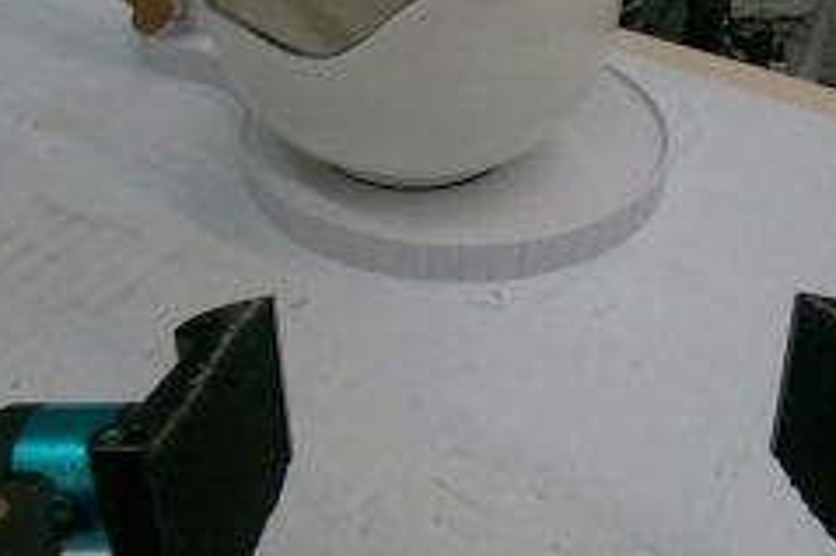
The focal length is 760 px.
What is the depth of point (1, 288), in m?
0.243
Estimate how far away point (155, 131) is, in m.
0.311
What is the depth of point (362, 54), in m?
0.202
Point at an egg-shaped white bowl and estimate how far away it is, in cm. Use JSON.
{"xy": [424, 106], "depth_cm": 21.6}
